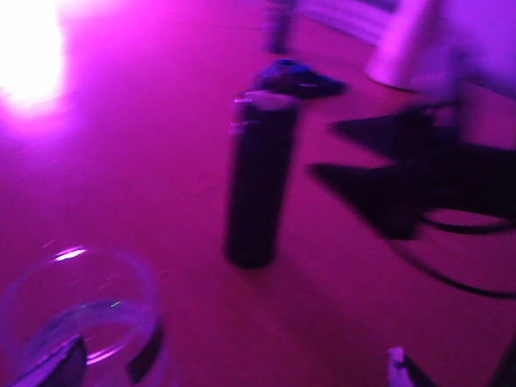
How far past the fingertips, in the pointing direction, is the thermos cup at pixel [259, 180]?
About 11.5 inches, forward only.
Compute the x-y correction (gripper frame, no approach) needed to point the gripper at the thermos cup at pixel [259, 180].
Go 0.3 inches to the left and 3.9 inches down.
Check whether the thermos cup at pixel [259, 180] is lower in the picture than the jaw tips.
No.
